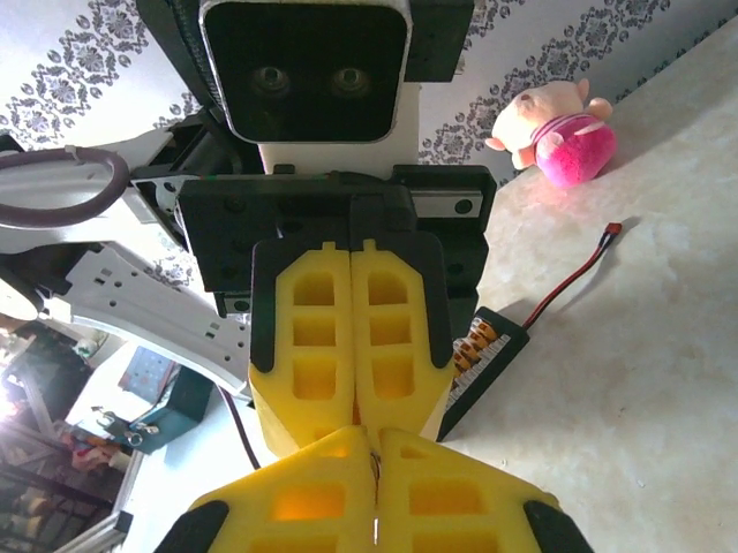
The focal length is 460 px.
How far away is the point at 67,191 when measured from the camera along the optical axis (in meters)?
0.274

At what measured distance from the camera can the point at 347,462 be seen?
0.075m

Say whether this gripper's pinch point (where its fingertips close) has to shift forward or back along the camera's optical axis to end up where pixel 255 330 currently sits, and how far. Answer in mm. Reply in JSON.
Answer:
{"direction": "forward", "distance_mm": 19}

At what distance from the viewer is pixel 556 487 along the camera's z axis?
35.2 cm

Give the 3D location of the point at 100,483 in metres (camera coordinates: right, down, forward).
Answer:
(-1.716, 1.292, 2.869)

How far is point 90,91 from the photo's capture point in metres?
0.581

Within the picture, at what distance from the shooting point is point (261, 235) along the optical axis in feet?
0.469

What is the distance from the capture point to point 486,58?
2.041 feet

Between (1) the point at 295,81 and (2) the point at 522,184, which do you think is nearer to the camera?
(1) the point at 295,81

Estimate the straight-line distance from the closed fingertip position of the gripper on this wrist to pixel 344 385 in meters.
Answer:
0.019

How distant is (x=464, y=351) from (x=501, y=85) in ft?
1.323

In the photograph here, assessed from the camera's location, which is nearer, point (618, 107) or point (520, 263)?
point (520, 263)

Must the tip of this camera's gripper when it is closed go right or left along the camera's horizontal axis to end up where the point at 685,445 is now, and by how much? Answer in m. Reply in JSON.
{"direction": "right", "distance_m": 0.221}

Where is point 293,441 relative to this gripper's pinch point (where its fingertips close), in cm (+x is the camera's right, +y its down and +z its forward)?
(-1.8, 0.1, 0.9)

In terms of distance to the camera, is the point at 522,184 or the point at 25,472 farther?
the point at 25,472

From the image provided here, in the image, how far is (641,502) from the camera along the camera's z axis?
0.310 meters

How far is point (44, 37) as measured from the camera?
543 mm

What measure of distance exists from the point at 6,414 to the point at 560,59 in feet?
12.627

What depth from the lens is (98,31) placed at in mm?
546

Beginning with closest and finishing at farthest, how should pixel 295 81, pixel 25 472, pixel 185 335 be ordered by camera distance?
1. pixel 295 81
2. pixel 185 335
3. pixel 25 472

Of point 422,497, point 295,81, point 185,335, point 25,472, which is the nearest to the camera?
point 422,497

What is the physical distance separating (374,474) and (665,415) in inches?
13.75

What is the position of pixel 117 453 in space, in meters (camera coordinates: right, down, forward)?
(-1.592, 1.086, 2.834)

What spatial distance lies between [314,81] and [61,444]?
3765mm

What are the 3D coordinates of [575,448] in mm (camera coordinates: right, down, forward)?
(166, 134, 361)

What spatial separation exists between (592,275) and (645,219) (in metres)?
0.080

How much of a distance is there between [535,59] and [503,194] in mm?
192
